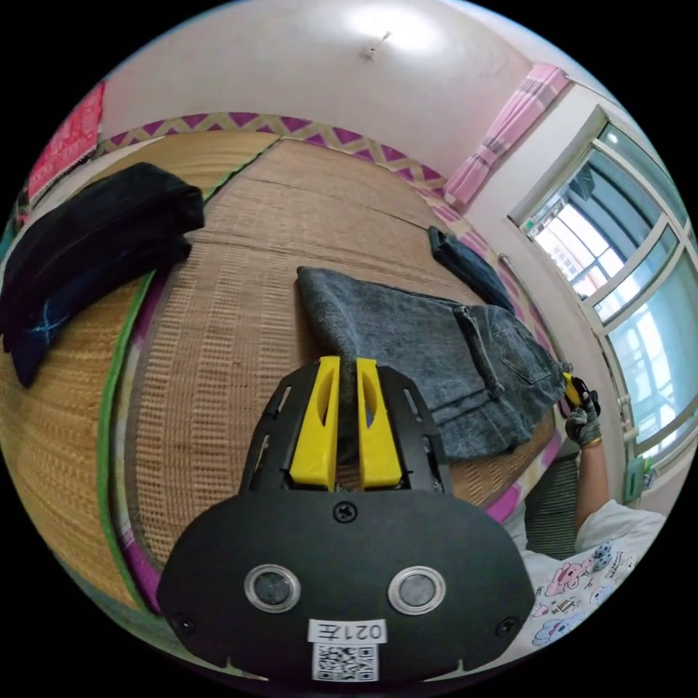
Q1. So how far is the spot at pixel column 233, row 485 from the spot at pixel column 286, row 209, in centimetres?
A1. around 50.2 centimetres

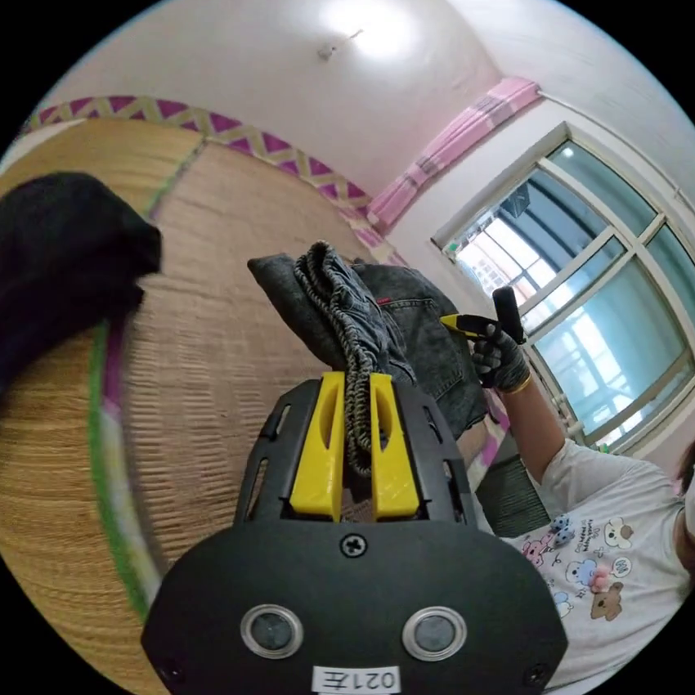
Q2. So how far is the spot at pixel column 331, row 223 from the spot at pixel column 302, row 212, in centimetres?
A2. around 20.4 centimetres

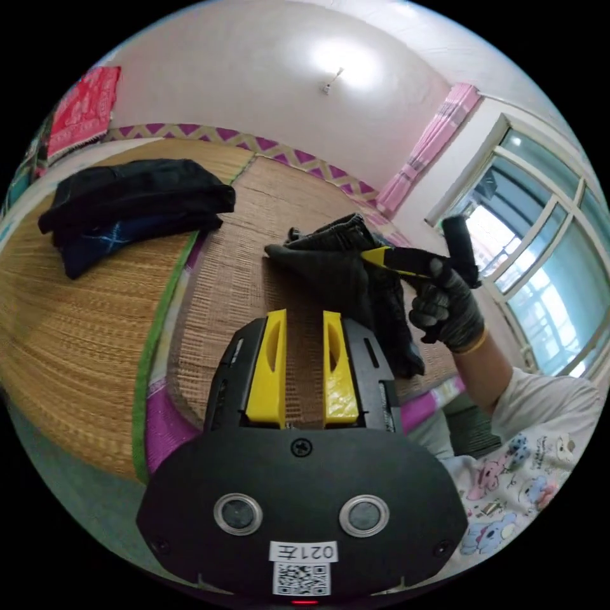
Q3. So how far is the spot at pixel column 220, row 204 from the spot at pixel column 165, row 205, in centimetres?
A3. around 12.2 centimetres

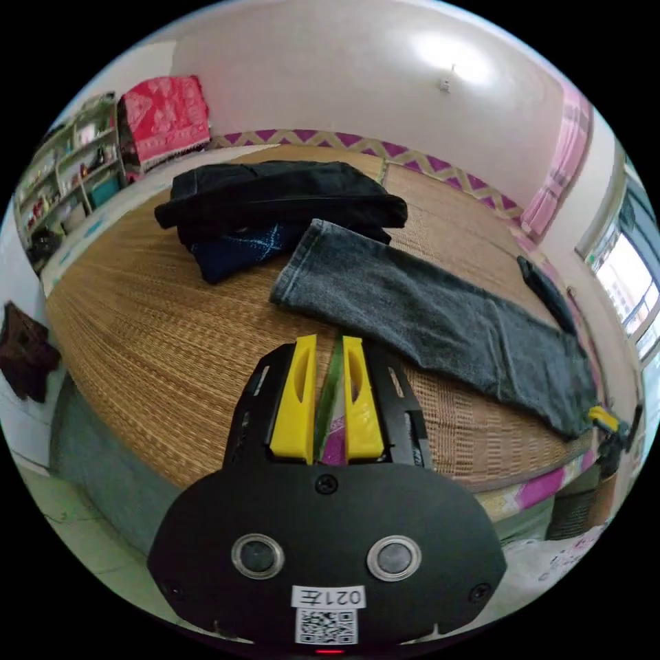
Q4. So how far is the spot at pixel column 442, row 209 from the spot at pixel column 402, row 172, in centimetres?
A4. around 72.2 centimetres

